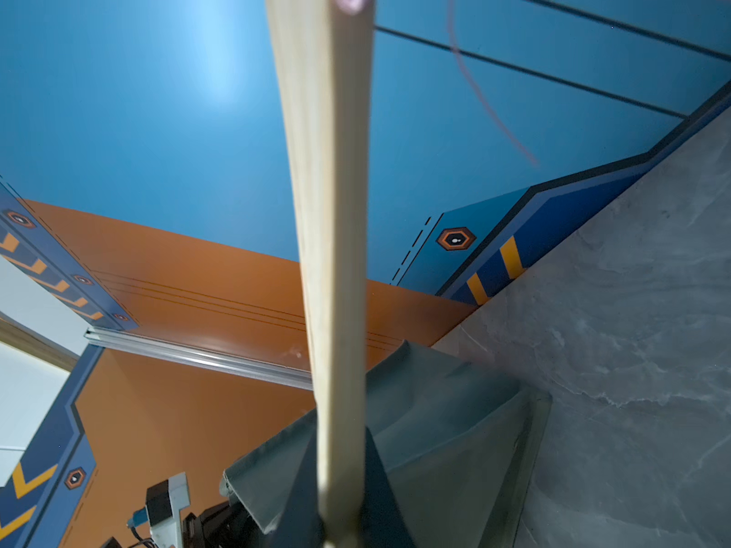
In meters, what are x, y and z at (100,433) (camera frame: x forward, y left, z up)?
(0.829, 0.764, -0.428)

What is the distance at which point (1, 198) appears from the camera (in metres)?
0.44

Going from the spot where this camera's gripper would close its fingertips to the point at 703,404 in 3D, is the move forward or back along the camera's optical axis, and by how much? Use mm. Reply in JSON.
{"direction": "forward", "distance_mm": 129}

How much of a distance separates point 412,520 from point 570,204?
320 millimetres

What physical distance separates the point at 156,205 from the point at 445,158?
1.296 ft

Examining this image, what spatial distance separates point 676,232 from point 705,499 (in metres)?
0.17

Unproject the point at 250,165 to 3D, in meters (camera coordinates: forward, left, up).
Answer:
(0.345, 0.135, 0.117)

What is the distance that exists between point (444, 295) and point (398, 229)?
163 millimetres

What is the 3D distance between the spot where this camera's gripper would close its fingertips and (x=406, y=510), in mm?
197

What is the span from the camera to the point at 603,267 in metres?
0.32

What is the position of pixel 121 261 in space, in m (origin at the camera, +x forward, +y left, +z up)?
(0.559, 0.474, 0.023)

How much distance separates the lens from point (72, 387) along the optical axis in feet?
2.82

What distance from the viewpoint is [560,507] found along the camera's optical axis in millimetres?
307

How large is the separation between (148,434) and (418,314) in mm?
863

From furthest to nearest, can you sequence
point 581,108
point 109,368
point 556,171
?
1. point 109,368
2. point 556,171
3. point 581,108

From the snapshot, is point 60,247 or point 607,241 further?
point 60,247

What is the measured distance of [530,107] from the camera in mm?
267

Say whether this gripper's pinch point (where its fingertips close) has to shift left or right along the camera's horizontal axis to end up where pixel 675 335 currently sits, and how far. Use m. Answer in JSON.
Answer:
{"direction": "right", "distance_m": 0.236}

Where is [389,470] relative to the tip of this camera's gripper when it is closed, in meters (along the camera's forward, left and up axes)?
(0.155, -0.025, -0.097)

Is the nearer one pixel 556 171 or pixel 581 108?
pixel 581 108

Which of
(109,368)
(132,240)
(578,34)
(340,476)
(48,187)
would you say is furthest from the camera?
(109,368)

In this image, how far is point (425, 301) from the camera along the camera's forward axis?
21.41 inches

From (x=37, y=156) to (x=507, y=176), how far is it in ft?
1.90

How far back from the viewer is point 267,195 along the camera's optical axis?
0.38 m

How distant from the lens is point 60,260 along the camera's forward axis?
22.90 inches

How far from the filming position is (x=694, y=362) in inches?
9.21

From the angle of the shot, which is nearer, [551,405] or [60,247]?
[551,405]
